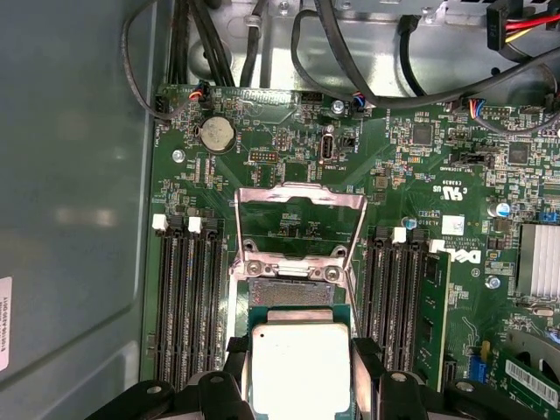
Check: the motherboard at [394, 184] nearer than 100mm to camera? Write 1 for yes and 0 for no.
0
Q: distance between the motherboard at [394, 184] and point [115, 241]?
160mm
Would you say point [463, 330] or point [115, 241] is farther from the camera?
Point [463, 330]
